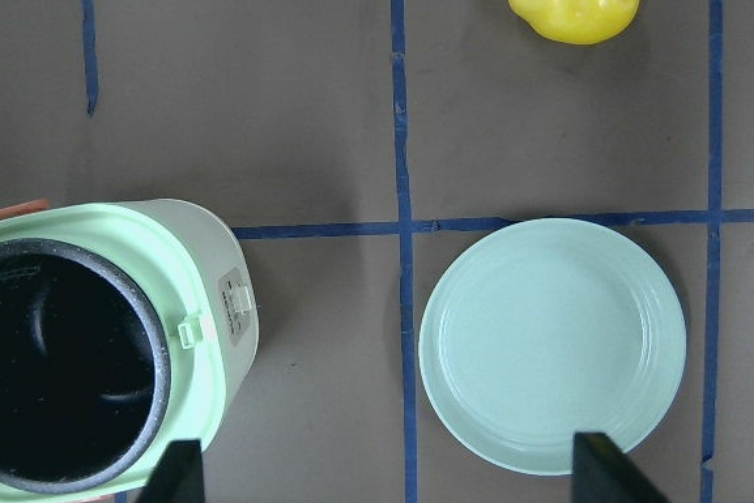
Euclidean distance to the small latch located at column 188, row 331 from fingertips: 186 mm.
